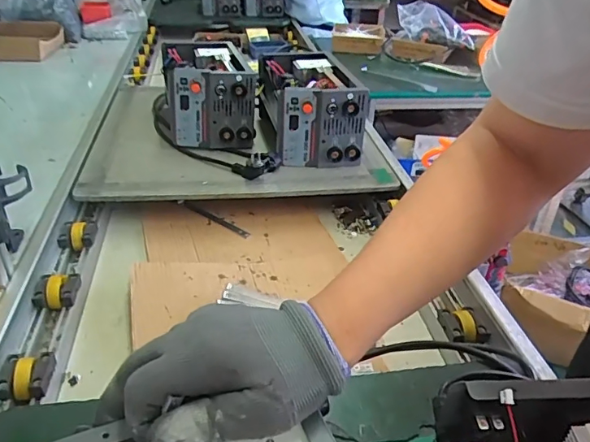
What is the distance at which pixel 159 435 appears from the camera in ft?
0.852

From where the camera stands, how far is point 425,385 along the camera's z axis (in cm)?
52.6

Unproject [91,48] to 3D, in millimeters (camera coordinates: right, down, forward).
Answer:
(-660, -560, 1592)

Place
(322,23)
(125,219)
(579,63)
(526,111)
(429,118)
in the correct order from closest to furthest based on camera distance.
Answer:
(579,63), (526,111), (125,219), (429,118), (322,23)

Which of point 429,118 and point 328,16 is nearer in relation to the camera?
point 429,118

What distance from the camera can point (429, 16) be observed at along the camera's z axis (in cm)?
163.8

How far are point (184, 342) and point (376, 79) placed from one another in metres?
1.287

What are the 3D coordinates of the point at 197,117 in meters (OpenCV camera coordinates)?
(-0.191, -0.204, 0.966)

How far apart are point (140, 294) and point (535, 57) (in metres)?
0.589

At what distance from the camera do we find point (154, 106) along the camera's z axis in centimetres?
117.2

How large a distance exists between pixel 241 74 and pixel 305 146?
0.184 m

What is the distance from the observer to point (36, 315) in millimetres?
658

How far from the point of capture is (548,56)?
11.09 inches

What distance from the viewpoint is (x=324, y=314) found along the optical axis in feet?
1.039

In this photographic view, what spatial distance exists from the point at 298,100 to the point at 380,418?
57.7cm

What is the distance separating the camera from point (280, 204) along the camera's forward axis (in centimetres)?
95.8

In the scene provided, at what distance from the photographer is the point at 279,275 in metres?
0.791

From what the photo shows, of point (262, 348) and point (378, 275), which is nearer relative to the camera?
point (262, 348)

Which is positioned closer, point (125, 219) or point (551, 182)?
point (551, 182)

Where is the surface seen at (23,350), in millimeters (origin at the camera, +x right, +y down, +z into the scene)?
(-340, 162, 614)

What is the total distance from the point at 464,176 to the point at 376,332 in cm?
12.4

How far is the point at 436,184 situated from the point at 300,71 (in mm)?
749

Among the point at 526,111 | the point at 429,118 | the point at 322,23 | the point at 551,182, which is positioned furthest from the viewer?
the point at 322,23
